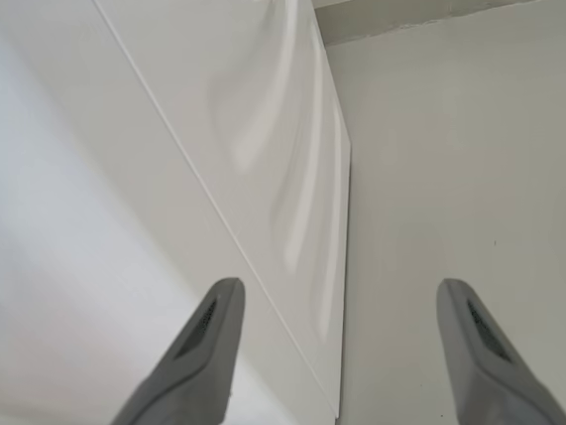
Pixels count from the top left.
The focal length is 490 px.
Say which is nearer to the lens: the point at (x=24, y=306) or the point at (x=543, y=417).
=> the point at (x=543, y=417)
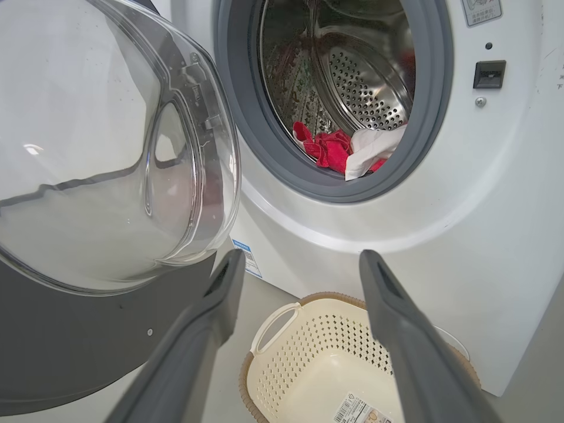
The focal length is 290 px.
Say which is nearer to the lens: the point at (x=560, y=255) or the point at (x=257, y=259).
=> the point at (x=560, y=255)
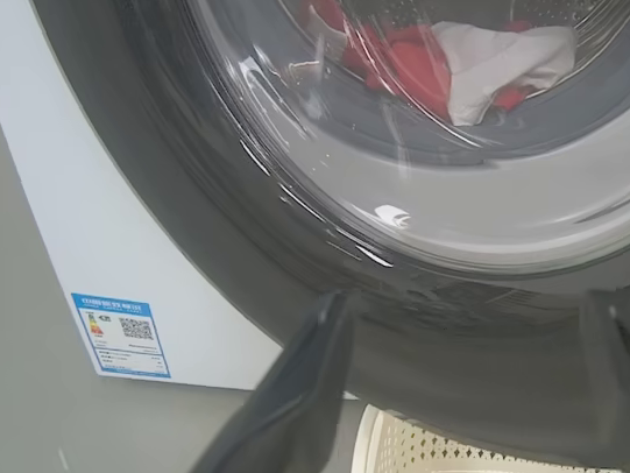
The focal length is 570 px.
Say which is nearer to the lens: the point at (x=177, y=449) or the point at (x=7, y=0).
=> the point at (x=7, y=0)
